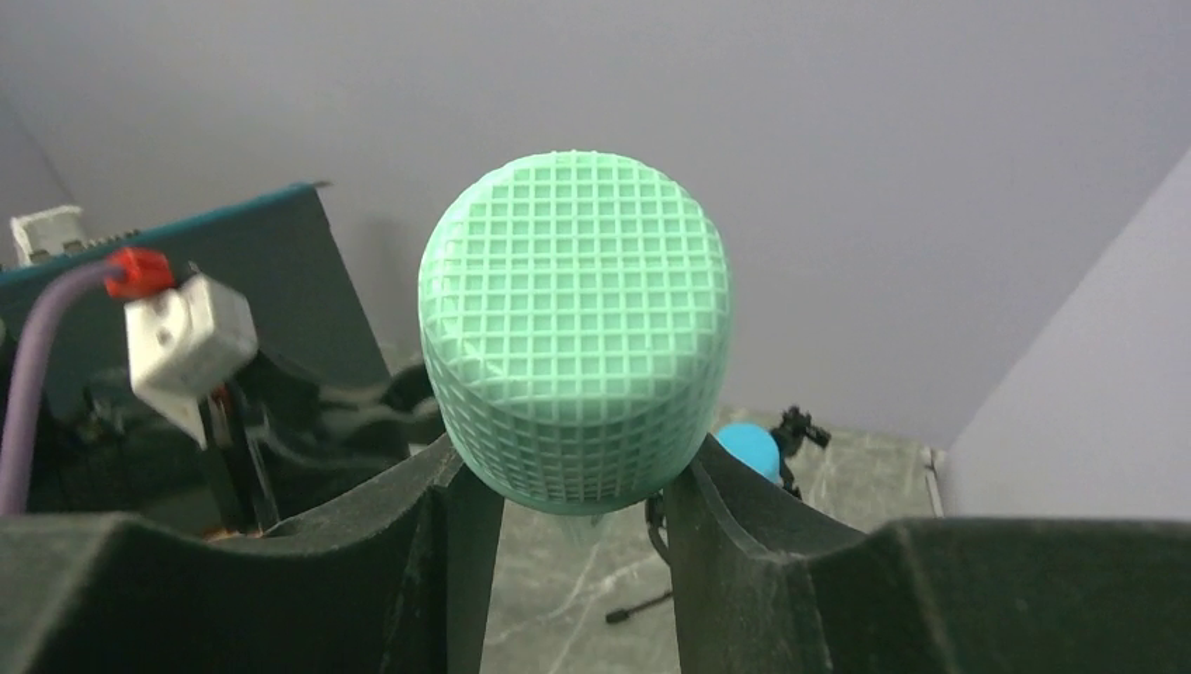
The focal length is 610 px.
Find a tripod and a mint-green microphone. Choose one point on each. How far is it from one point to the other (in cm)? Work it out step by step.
Tripod: pixel (795, 428), depth ≈ 41.5 cm
Mint-green microphone: pixel (576, 280), depth ≈ 7.6 cm
Offset in the image plane ≈ 15.1 cm
Depth offset = 41.5 - 7.6 = 33.9 cm
Total distance = sqrt(offset in the image plane^2 + depth offset^2) = sqrt(15.1^2 + 33.9^2) = 37.1 cm
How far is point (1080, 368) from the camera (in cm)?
57.4
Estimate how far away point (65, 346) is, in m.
0.510
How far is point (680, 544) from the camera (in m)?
0.103
